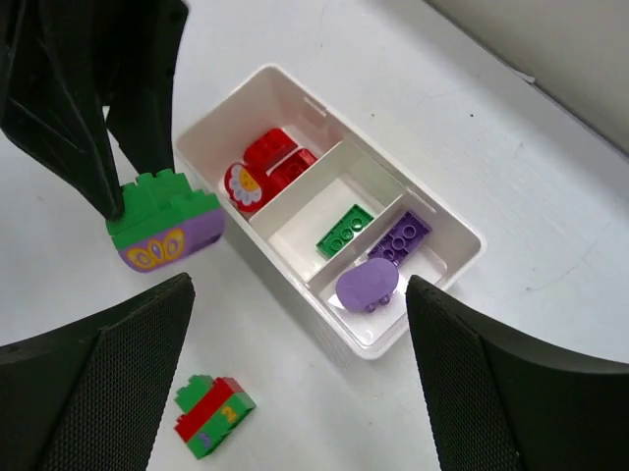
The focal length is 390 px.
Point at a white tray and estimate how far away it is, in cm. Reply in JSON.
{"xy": [355, 172], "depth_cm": 42.7}
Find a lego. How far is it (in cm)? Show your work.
Location: (357, 218)
Opposite edges: (322, 253), (364, 211)
Span in the image = sqrt((364 - 322)^2 + (253 - 211)^2) = 59 px
Real span: about 6.5 cm
Depth = focal length * real span / span in the image = 390 * 6.5 / 59 = 43.0 cm
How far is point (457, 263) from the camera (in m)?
0.36
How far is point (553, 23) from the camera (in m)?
0.41
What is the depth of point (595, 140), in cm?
42.4
